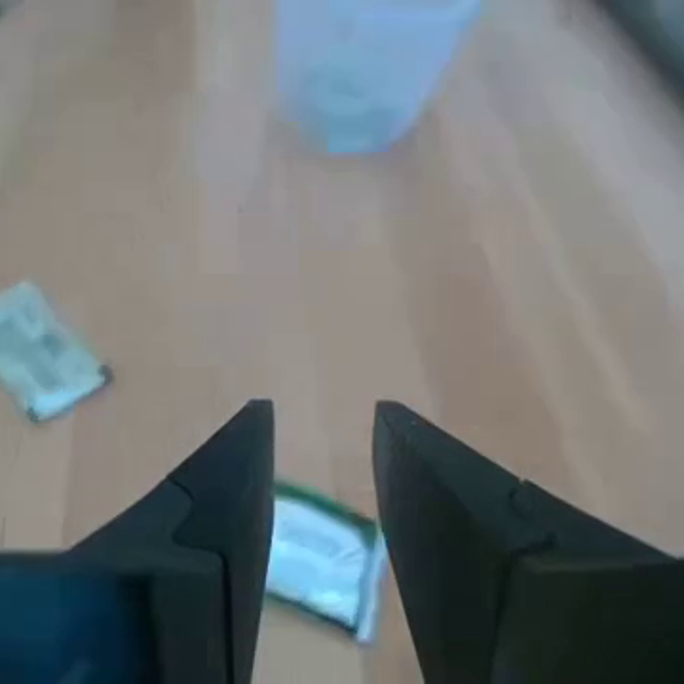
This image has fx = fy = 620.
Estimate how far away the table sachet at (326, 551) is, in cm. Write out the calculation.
Physical span ≈ 3.8 cm
Endpoints: (316, 616), (334, 501)
Span in the image = sqrt((334 - 316)^2 + (616 - 501)^2) = 116 px
Distance from the camera = focal length * physical span / span in the image = 620 * 3.8 / 116 = 20.3 cm
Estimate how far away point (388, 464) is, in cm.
9.7
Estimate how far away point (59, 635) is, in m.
0.035
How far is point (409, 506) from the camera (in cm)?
8.8
